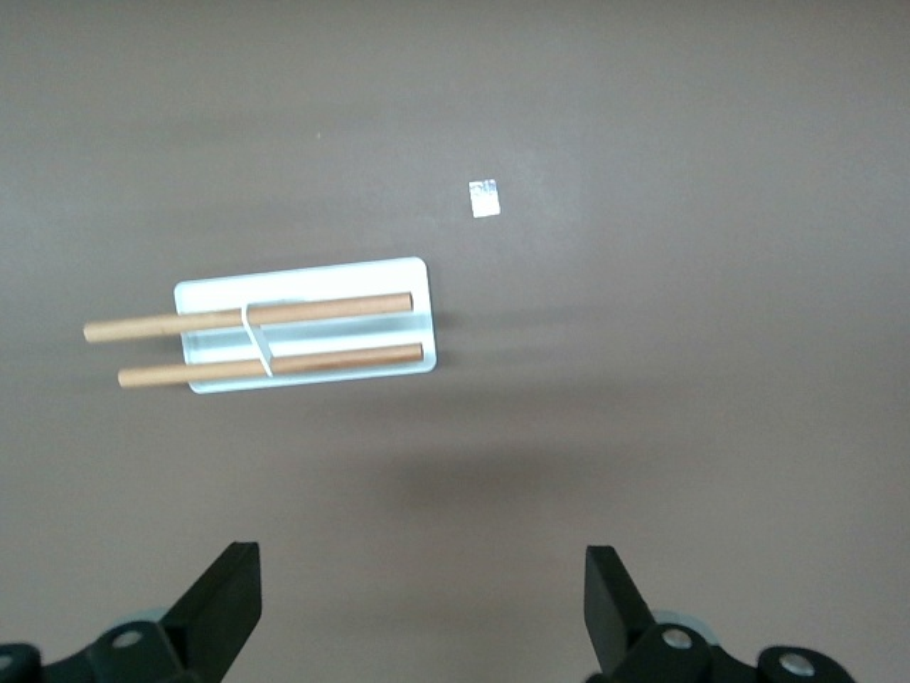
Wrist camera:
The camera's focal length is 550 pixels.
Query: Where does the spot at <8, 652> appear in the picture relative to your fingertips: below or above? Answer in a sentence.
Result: The spot at <8, 652> appears below the fingertips in the picture.
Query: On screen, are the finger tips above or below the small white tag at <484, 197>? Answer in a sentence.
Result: In the picture, the finger tips are below the small white tag at <484, 197>.
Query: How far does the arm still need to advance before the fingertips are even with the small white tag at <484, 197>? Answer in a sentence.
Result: Looking down the gripper's axis, the fingertips are behind the small white tag at <484, 197> by 355 millimetres.
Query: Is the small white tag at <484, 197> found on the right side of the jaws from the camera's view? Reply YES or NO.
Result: YES.
